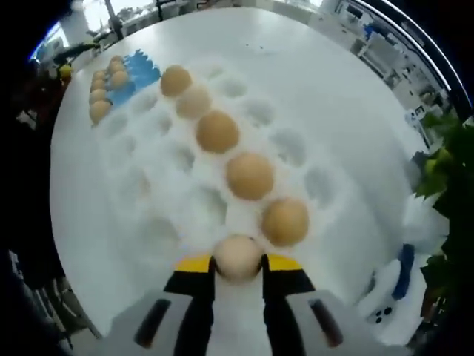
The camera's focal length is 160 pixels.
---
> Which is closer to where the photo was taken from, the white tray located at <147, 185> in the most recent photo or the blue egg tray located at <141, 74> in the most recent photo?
white tray
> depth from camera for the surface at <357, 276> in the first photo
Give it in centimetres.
14.1
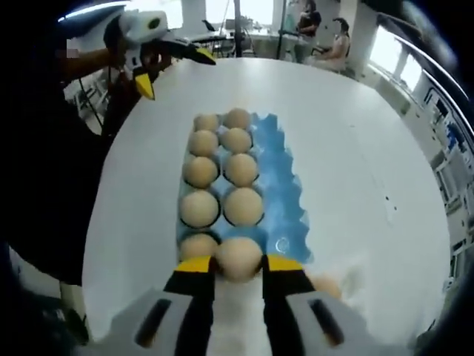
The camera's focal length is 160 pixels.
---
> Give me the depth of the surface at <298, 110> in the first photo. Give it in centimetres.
20.8
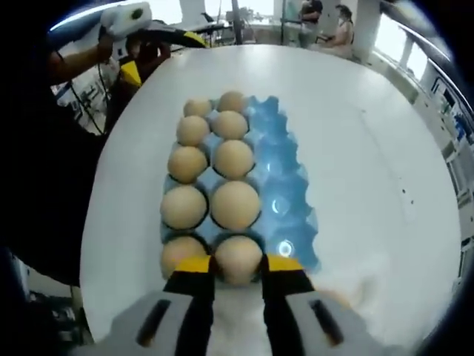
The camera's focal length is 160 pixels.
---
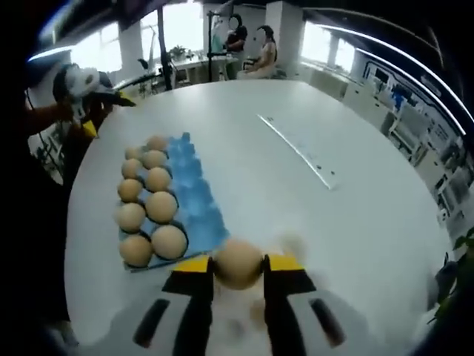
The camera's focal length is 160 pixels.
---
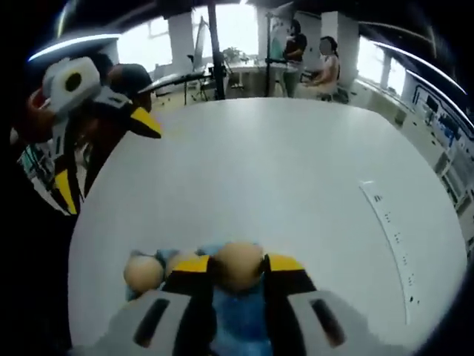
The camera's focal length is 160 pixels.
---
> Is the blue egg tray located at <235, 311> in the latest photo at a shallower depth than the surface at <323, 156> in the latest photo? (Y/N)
Y
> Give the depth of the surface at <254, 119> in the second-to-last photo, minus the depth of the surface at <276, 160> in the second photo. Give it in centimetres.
19.6
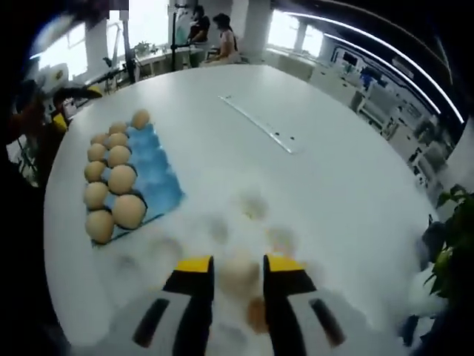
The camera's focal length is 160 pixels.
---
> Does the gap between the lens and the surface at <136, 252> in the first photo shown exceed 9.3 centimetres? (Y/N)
Y
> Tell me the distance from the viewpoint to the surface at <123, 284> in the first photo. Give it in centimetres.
12.2
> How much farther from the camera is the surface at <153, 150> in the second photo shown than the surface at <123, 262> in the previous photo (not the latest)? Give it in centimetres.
10.6
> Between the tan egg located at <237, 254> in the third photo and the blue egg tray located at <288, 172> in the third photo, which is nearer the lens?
tan egg
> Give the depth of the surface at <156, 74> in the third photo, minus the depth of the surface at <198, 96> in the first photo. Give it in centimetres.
25.3
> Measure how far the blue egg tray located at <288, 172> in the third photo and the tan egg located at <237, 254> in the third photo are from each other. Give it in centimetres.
9.6
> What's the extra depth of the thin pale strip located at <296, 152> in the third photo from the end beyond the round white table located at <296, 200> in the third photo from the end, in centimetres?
7.8
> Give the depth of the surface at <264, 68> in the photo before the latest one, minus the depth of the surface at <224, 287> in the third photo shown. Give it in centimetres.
140.4
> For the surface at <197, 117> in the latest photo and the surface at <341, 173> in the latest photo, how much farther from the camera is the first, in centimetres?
6.0
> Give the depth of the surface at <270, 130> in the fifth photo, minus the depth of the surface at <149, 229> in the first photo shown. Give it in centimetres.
20.1
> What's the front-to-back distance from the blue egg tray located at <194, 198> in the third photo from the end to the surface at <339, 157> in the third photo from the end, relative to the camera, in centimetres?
11.4
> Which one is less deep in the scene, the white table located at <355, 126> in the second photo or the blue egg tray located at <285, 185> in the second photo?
blue egg tray
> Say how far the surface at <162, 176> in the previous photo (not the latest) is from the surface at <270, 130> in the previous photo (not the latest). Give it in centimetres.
25.5
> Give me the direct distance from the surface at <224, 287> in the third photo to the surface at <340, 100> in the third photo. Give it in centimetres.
40.1
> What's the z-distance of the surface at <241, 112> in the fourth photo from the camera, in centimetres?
43.2
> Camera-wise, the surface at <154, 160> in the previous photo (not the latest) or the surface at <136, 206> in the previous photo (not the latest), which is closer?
surface at <136, 206> in the previous photo (not the latest)
